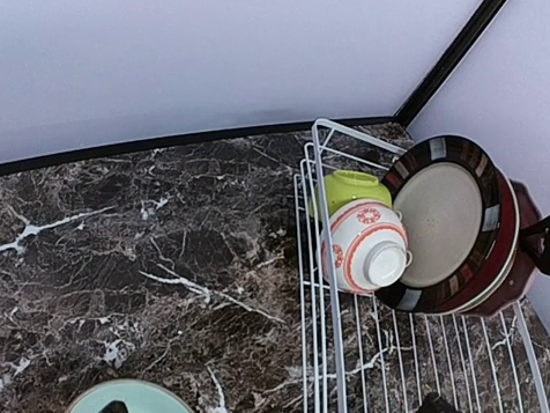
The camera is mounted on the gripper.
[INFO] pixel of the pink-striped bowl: <366, 248>
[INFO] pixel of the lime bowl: <355, 187>
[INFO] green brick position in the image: can't see any green brick
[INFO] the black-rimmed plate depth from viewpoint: 441 mm
